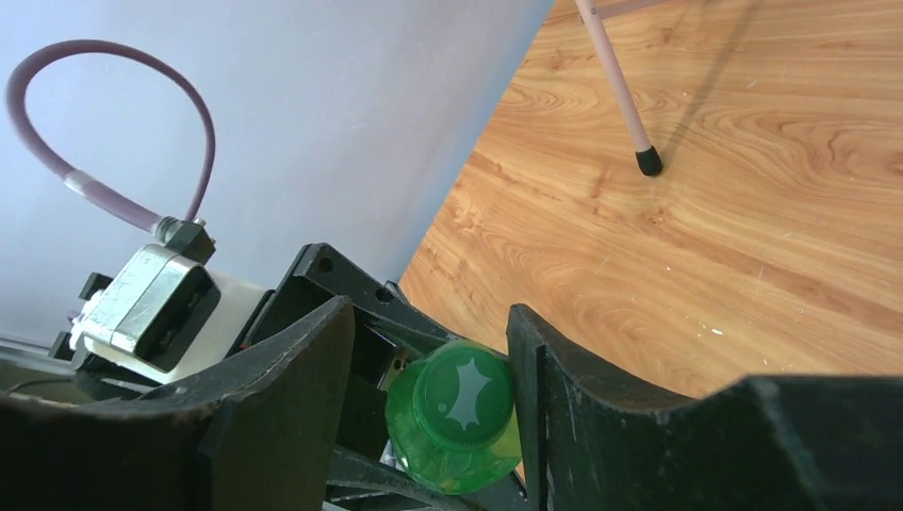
**Is the green bottle left or right of the gripper, and by how much? I need it in m. Reply in plain English.**
I'd say 0.007 m right.

**Find the depth of the green bottle. I need it in m. Reply in plain English.**
Around 0.131 m.

